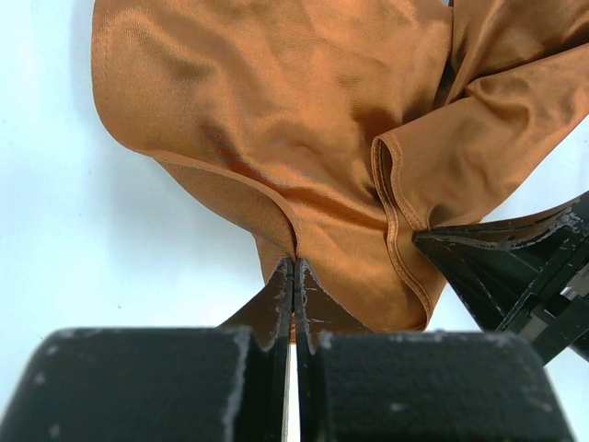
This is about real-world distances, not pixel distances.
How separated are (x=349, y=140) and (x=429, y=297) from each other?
0.407 ft

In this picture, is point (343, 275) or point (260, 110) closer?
point (260, 110)

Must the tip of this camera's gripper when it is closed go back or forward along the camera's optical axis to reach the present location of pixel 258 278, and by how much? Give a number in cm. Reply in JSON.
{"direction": "forward", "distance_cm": 8.1}

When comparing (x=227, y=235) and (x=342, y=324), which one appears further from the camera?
(x=227, y=235)

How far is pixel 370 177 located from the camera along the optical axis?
0.23m

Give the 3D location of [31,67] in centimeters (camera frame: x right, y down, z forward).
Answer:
(-13.4, -7.9, 17.9)

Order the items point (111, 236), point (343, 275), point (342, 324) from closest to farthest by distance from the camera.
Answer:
point (342, 324)
point (111, 236)
point (343, 275)

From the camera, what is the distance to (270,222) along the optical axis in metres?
0.21

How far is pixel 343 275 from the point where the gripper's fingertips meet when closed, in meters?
0.10

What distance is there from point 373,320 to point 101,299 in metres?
0.17

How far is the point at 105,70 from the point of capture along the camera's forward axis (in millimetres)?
176

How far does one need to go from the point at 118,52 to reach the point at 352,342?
195mm

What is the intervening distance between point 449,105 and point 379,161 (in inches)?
2.29

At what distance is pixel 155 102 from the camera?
18.7 cm

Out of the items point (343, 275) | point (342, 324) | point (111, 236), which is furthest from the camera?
point (343, 275)

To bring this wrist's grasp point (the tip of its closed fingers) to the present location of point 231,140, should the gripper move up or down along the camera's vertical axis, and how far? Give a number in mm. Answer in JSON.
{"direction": "up", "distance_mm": 64}

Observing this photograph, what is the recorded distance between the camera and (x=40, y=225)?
0.19 m

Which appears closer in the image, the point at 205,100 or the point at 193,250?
the point at 205,100

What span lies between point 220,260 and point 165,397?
194mm

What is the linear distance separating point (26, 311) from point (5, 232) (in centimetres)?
4.4

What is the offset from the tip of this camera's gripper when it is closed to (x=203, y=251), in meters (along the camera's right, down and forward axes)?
(-0.055, -0.001, 0.068)

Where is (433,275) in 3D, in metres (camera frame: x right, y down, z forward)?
(0.097, 0.037, 0.255)

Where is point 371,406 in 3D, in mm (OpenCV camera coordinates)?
(6, 16, 31)

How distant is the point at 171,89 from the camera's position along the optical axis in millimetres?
187

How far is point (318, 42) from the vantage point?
205 mm

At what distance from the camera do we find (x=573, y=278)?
0.16m

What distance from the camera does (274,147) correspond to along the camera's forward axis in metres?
0.21
